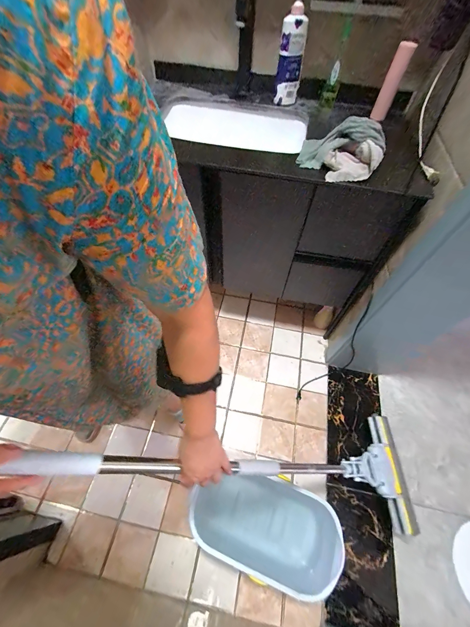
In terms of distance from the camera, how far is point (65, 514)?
931 mm

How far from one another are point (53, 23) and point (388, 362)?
4.706ft

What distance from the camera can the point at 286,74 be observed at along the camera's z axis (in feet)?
2.635

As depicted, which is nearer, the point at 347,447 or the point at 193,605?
the point at 193,605

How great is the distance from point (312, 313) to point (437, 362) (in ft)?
2.273

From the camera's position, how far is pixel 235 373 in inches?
47.05

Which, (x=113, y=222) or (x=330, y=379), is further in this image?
(x=330, y=379)

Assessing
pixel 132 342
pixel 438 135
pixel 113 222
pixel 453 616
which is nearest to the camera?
pixel 113 222

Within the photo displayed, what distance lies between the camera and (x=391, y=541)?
2.913 feet

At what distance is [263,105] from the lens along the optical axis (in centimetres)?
90.9

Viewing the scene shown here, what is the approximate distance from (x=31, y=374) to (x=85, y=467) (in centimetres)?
15.2

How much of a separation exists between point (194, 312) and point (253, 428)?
3.041 ft

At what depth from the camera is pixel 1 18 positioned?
0.318 ft

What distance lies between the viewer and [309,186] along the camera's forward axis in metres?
0.701

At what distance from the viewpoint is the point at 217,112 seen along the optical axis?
99.3 centimetres

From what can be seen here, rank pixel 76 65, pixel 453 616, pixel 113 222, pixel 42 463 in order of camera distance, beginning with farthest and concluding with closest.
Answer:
pixel 453 616 → pixel 42 463 → pixel 113 222 → pixel 76 65

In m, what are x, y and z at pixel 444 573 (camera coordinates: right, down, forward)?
(0.672, 0.834, 0.819)

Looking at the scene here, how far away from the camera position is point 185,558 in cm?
86.5

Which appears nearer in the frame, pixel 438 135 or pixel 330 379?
pixel 438 135

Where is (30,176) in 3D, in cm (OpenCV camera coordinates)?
(-10.5, -7.0, 13.1)

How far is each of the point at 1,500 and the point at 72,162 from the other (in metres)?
1.297

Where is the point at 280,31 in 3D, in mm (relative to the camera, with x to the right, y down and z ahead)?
(138, -850, 770)

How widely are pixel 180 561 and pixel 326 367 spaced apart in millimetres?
925
